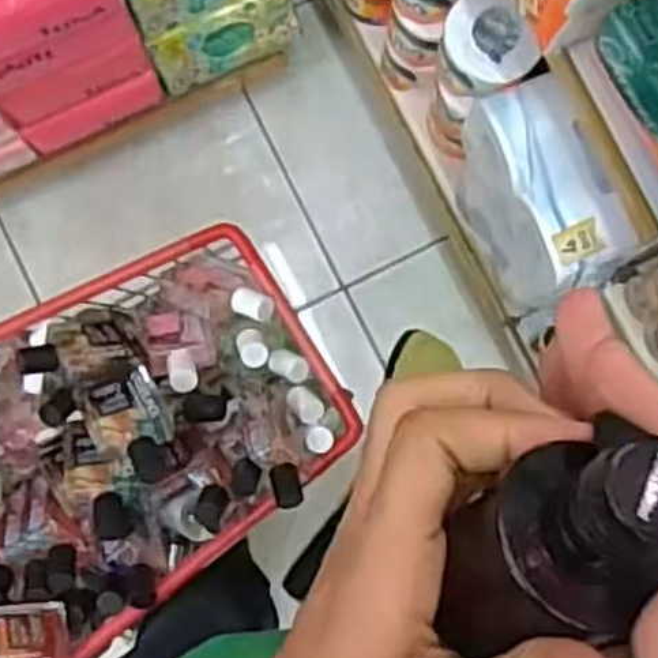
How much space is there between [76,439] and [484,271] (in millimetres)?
645

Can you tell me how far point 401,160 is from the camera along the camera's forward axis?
135.2 cm

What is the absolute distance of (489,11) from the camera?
39.55 inches

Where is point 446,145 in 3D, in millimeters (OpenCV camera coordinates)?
(141, -223, 1220)

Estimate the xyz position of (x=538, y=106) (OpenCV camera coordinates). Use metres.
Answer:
(0.206, -0.220, 0.999)

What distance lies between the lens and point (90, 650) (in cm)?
76.8

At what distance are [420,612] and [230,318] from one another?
1.950 feet

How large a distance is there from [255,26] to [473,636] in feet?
3.38

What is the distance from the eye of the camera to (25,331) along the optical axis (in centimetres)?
83.4

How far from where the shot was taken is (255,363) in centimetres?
80.6

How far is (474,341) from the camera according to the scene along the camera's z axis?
1.36 meters

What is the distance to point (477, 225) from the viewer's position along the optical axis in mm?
1195

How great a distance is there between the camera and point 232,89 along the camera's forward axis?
135.8 cm

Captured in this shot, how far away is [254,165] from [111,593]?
74.7 cm

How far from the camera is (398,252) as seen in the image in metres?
1.39

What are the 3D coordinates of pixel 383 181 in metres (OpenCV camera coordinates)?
(0.073, -0.203, 1.378)

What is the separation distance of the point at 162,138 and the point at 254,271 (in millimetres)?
597

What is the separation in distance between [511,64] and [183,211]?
0.56 m
